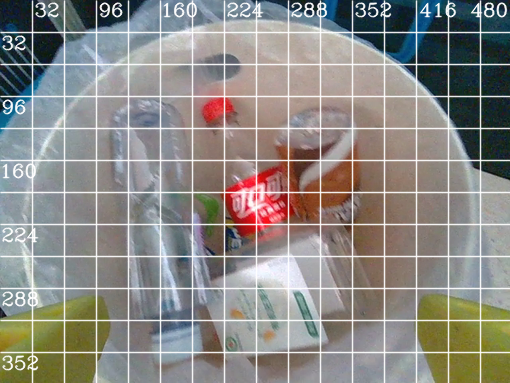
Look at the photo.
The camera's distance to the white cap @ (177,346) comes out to 18 cm.
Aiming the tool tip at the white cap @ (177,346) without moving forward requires 5 cm to the left and 9 cm down.
